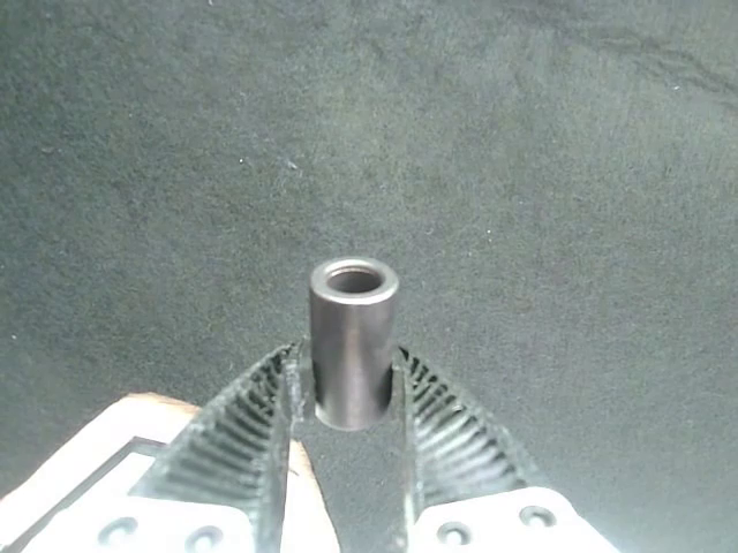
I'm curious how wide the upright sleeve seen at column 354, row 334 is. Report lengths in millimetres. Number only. 19
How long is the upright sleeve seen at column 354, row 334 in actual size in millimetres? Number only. 41
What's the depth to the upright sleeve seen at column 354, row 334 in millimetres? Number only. 113
